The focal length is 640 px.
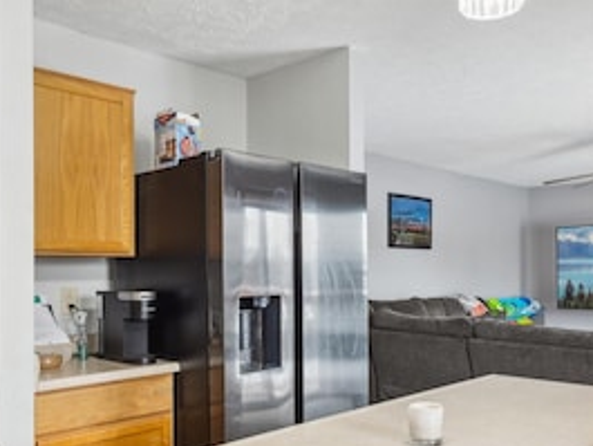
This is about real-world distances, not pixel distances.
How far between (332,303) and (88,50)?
1727 mm

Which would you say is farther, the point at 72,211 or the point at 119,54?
the point at 119,54

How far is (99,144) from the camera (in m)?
2.90

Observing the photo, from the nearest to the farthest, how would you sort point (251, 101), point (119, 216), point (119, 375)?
1. point (119, 375)
2. point (119, 216)
3. point (251, 101)

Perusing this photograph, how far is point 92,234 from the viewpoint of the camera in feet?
9.39

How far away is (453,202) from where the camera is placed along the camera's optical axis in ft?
23.8

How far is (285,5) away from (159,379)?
170cm

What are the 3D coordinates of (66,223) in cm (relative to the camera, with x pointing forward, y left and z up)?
(278, 98, -1)

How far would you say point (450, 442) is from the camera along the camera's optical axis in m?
1.38

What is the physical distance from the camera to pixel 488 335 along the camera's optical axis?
158 inches

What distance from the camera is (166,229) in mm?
2851

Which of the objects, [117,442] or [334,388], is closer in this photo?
[117,442]

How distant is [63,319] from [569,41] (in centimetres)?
285

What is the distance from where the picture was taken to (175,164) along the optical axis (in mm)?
2895

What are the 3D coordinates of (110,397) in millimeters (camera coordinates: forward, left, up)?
(2498, 729, -696)

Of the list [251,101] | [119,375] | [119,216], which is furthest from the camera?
[251,101]

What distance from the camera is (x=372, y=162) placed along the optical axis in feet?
20.7

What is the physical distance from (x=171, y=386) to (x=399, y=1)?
1.93 m

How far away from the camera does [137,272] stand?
3052mm

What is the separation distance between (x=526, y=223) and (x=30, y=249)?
747 cm

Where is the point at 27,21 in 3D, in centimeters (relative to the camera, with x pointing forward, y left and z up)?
(236, 94, 70)

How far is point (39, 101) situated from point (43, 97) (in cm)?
3

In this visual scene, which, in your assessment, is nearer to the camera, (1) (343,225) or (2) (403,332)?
(1) (343,225)
